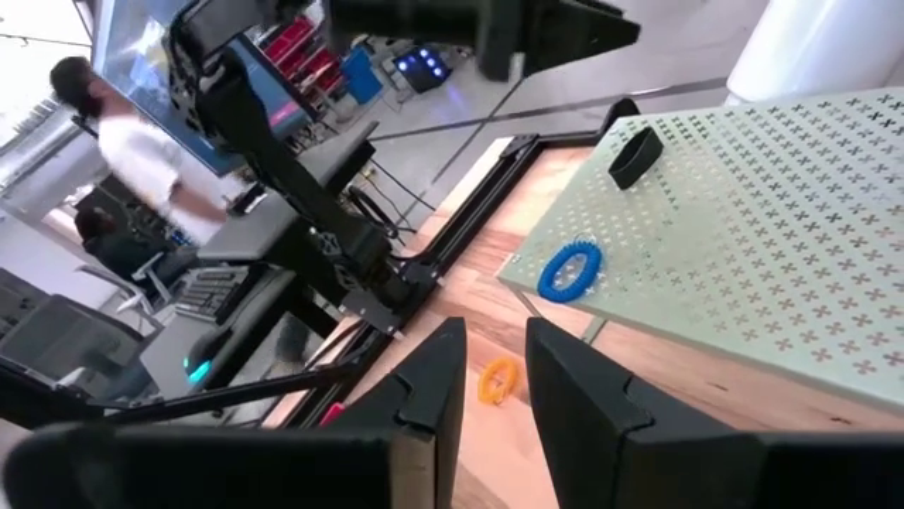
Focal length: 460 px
The black clip near (634, 157) lies roughly 328 millimeters from the fingertips.
